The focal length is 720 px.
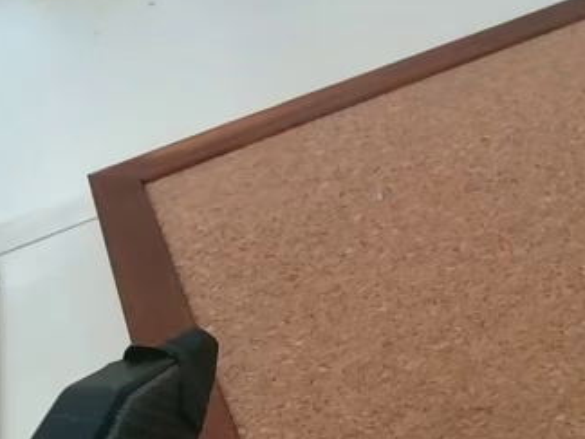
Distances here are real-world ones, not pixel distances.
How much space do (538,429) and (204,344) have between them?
8.0 centimetres

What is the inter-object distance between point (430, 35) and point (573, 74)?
0.269 ft

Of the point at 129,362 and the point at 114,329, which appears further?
the point at 114,329

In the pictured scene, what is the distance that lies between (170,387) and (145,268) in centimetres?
14.3

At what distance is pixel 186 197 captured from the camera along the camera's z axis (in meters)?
0.256

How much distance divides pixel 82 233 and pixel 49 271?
0.75 inches

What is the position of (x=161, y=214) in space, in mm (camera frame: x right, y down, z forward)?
(-43, -1, 252)

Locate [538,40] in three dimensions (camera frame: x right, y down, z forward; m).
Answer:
(0.099, -0.072, 0.286)

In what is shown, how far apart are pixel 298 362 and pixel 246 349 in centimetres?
1.6

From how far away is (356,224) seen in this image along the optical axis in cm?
21.8

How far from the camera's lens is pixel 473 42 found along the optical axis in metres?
0.293

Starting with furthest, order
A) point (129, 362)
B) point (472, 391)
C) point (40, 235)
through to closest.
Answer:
point (40, 235), point (472, 391), point (129, 362)

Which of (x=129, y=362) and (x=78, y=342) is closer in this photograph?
(x=129, y=362)

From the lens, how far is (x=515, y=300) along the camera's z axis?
6.88 inches

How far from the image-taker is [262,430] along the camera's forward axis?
0.546 feet

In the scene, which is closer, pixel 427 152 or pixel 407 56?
pixel 427 152

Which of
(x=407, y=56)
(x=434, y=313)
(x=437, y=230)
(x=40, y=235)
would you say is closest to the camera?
(x=434, y=313)

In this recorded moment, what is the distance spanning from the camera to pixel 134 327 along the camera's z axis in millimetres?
209

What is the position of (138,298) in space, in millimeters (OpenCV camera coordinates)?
(-45, 24, 219)

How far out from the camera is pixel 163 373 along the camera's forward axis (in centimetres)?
9.0

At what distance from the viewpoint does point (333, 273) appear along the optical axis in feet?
0.665

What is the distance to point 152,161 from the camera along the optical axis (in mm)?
278

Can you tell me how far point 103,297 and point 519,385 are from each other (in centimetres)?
13.6
